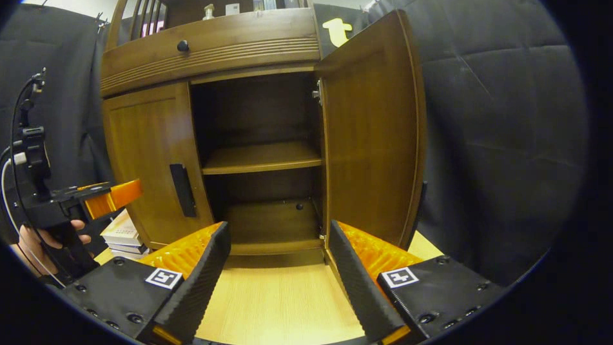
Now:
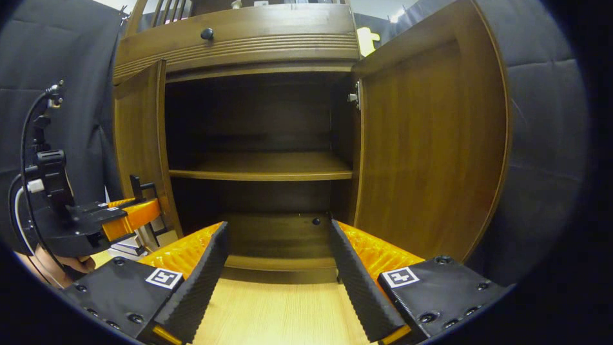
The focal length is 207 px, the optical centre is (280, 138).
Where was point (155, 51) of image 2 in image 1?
[137, 64]
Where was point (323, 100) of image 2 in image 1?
[296, 93]
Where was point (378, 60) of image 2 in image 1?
[332, 64]
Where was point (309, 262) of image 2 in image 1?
[297, 244]
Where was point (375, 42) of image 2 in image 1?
[347, 32]
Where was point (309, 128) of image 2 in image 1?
[285, 120]
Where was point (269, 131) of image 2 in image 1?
[249, 125]
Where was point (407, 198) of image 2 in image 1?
[360, 180]
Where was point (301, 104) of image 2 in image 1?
[276, 99]
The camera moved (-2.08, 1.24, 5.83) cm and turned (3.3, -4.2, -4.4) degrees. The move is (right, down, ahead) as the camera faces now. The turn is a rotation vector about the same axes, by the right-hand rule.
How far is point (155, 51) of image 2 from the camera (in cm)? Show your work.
Match in image 1: (137, 64)
Lens distortion: too large to triangulate
Depth: about 35.4 cm
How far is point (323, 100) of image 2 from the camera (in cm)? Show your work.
Match in image 1: (296, 93)
Lens distortion: too large to triangulate
Depth: about 71.3 cm
